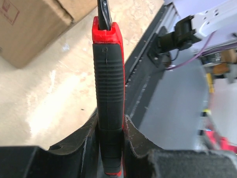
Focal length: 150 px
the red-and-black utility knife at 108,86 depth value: 0.092 m
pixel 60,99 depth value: 0.305 m
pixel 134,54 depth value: 0.491 m
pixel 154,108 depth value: 0.514 m
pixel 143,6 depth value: 0.567 m
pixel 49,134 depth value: 0.280 m
